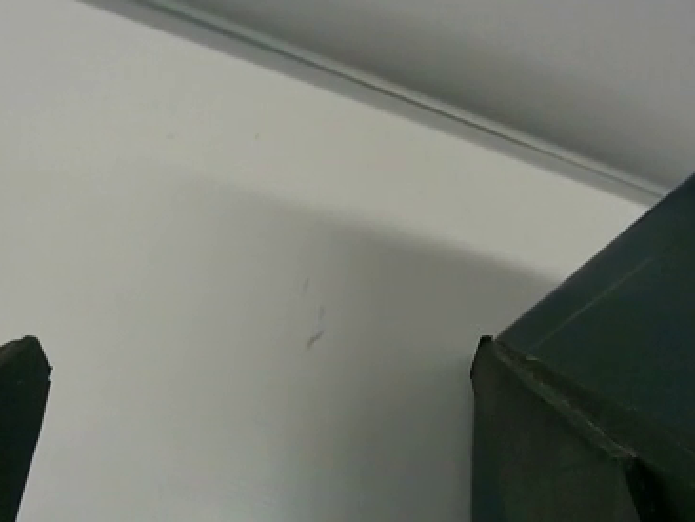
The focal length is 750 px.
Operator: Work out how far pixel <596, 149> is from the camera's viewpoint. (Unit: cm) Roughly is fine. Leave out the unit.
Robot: 71
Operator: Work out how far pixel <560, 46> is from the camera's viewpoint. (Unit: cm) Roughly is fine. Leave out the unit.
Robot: 62
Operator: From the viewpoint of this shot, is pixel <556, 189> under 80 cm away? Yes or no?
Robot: Yes.
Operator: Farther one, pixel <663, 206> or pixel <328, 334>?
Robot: pixel <328, 334>
